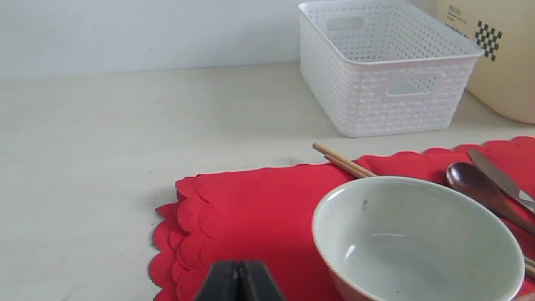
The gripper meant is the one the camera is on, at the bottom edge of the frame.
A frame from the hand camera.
Q: Teleop check — nudging the hand 70 centimetres forward, would it still be short of the basket near (x=385, y=68)? (yes/no)
A: no
Q: left or right of the gripper, the basket near (x=385, y=68)?
A: right
Q: Where's the bowl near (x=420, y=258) relative to the claw, left or right?
A: right
